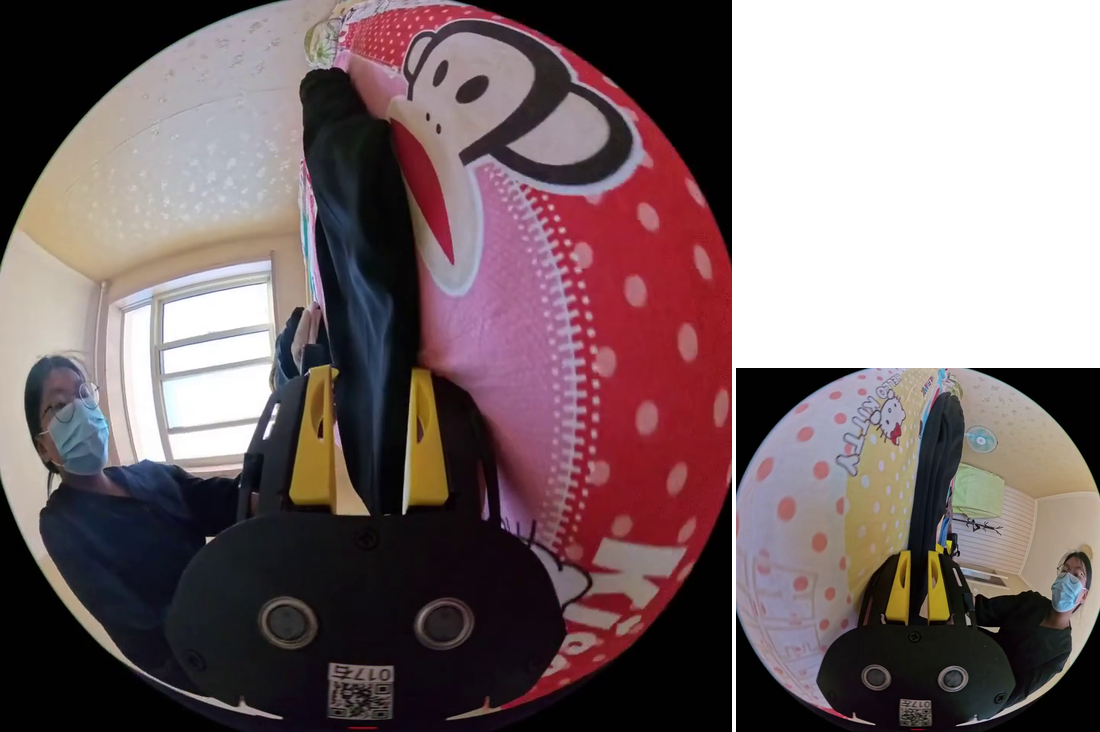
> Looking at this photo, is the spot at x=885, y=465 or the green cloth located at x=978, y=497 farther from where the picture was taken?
The green cloth located at x=978, y=497.
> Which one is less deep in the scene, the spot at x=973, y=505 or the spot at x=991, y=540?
The spot at x=973, y=505.
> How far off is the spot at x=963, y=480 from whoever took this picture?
Around 1.52 metres.
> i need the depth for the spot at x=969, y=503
Around 1.65 metres.
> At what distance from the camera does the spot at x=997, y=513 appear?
Around 1.63 metres.
